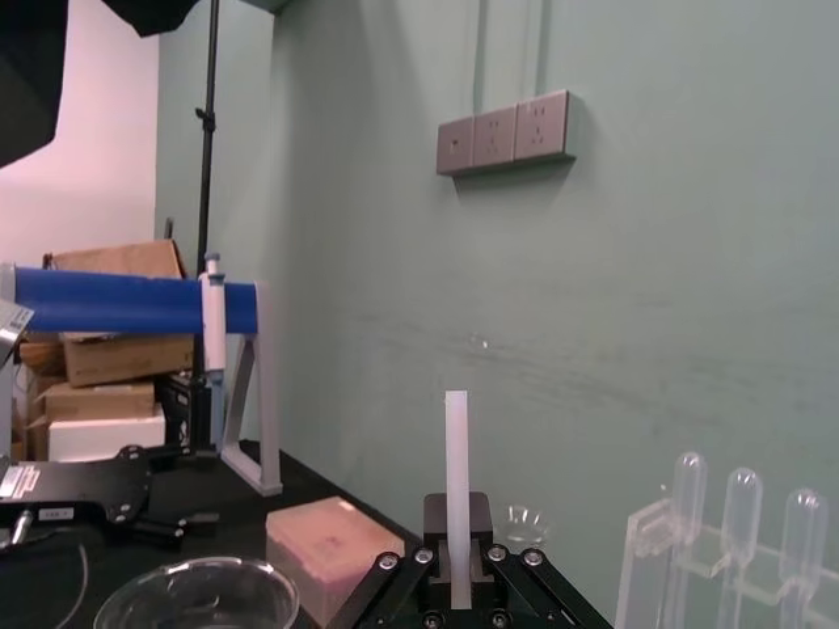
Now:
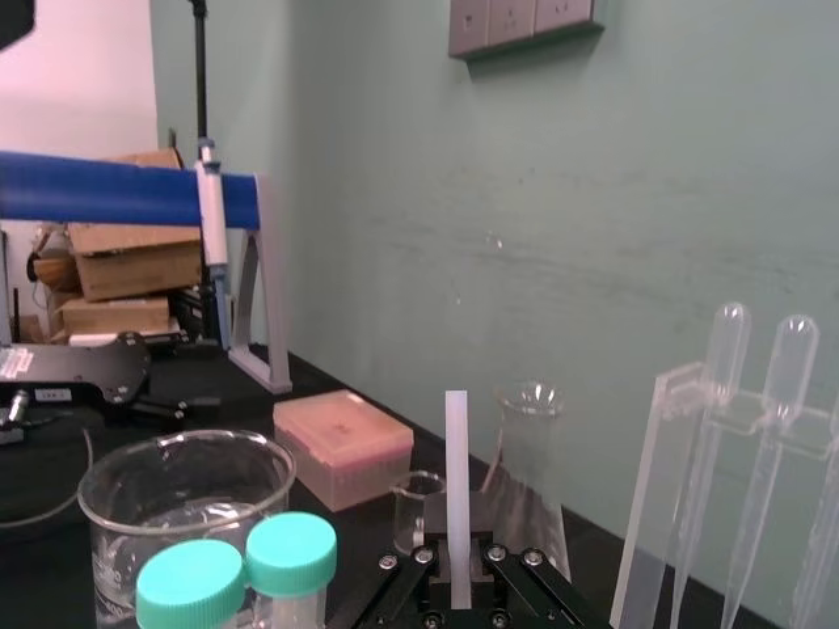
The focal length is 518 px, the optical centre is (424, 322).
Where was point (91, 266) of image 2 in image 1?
[79, 352]
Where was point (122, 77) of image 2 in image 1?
[125, 171]
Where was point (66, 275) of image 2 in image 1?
[51, 359]
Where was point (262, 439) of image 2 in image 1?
[268, 568]
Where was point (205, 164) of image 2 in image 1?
[210, 276]
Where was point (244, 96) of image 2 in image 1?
[243, 194]
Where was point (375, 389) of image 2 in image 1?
[359, 484]
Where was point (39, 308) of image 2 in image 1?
[20, 392]
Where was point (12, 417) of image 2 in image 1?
[15, 540]
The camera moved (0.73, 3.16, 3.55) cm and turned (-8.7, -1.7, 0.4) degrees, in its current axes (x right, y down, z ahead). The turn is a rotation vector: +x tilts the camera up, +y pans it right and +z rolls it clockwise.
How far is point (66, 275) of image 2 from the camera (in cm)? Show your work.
Same point in image 1: (51, 359)
Lens distortion: small
Without the rotation = (51, 359) rotated by (8.7, 1.7, -0.4) degrees = (74, 283)
Parallax in x = 74 - 66 = 8 px, too small to triangulate
Estimated depth ~ 201.9 cm
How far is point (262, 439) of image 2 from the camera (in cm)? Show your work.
Same point in image 1: (268, 568)
Lens distortion: small
Without the rotation = (268, 568) rotated by (8.7, 1.7, -0.4) degrees = (294, 477)
Parallax in y = 477 - 439 = 38 px
Pixels from centre = 477 - 322 = 155 px
Depth = (focal length * move down - pixels from centre * move ahead) / parallax = (518 * 3.16 - 155 * 3.55) / 38 = (1636.88 - 550.25) / 38 = 1086.63 / 38 = 28.6 cm
